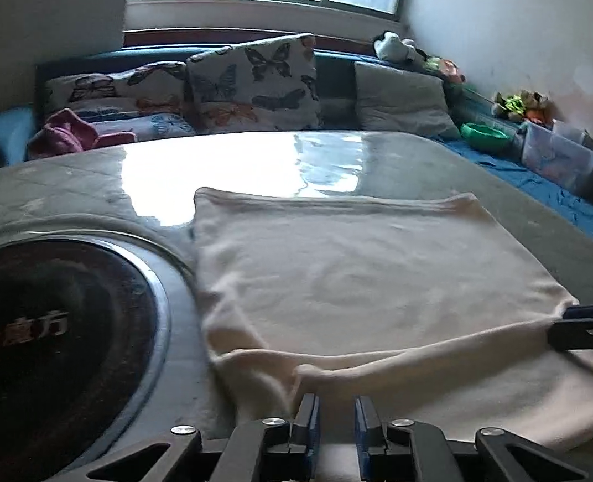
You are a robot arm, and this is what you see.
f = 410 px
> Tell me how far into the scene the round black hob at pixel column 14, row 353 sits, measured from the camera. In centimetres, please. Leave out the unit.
20.0
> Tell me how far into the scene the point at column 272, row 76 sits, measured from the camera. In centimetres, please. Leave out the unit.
184.9
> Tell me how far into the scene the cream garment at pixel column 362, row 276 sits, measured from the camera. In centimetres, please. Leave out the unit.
28.4
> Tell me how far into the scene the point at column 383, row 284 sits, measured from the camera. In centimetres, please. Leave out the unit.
27.9
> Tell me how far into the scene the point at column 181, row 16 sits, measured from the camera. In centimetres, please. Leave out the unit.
224.0
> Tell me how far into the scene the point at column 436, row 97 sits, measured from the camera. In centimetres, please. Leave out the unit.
225.6
